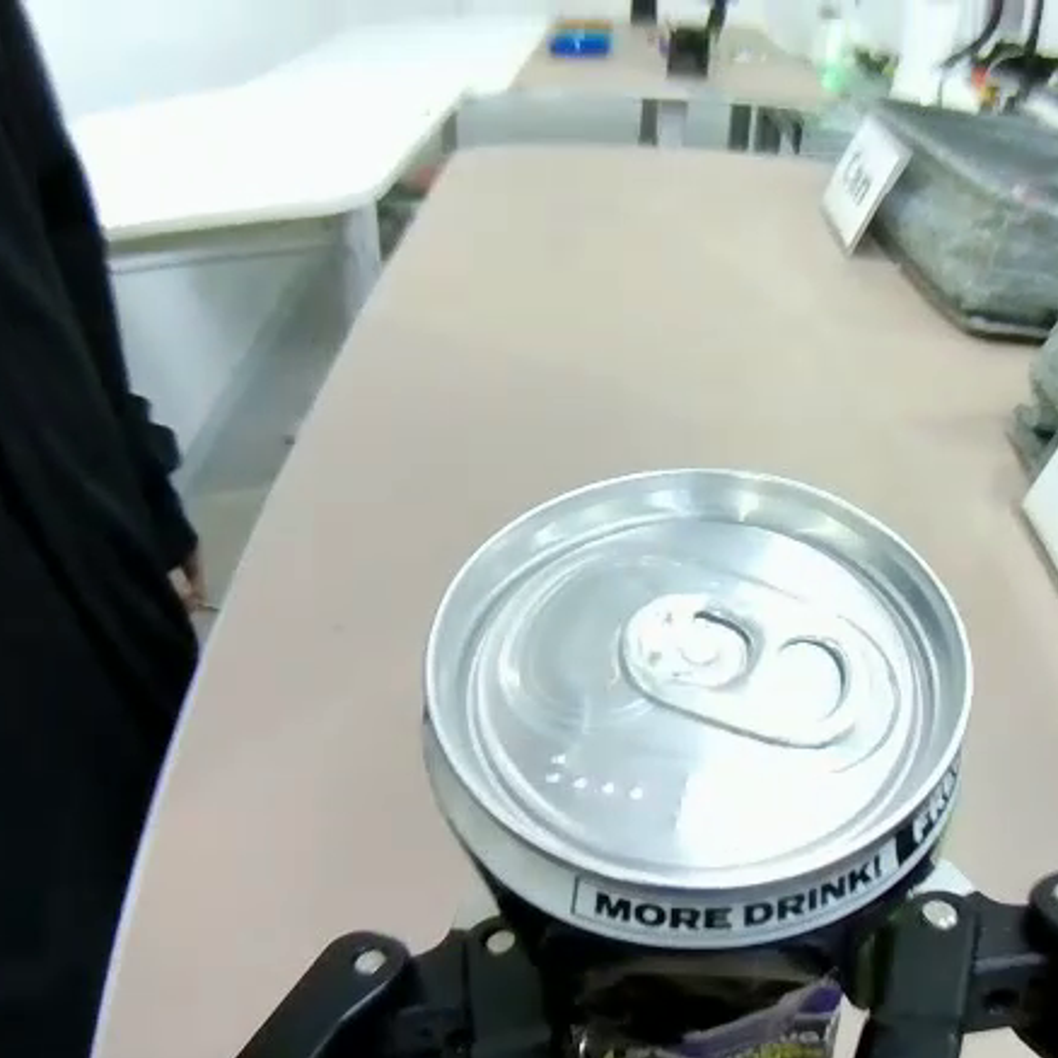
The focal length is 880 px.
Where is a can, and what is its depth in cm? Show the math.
Position in the image: (701, 675)
Edge pixels: (425, 725), (968, 696)
Size in the image = sqrt((968 - 425)^2 + (725 - 696)^2) = 544 px
Real size ≈ 6.1 cm
Depth = focal length * real size / size in the image = 880 * 6.1 / 544 = 9.9 cm
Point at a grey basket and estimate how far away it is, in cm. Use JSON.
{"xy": [996, 194], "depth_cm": 42.8}
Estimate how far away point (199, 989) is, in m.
0.19
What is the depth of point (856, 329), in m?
0.47
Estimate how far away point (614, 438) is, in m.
0.38
